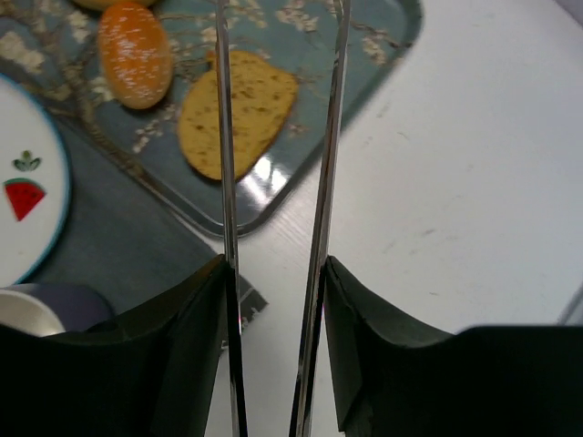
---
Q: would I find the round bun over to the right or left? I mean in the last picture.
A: Left
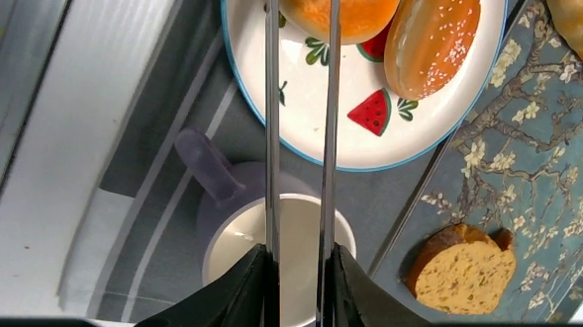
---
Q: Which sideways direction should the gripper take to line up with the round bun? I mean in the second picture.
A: Right
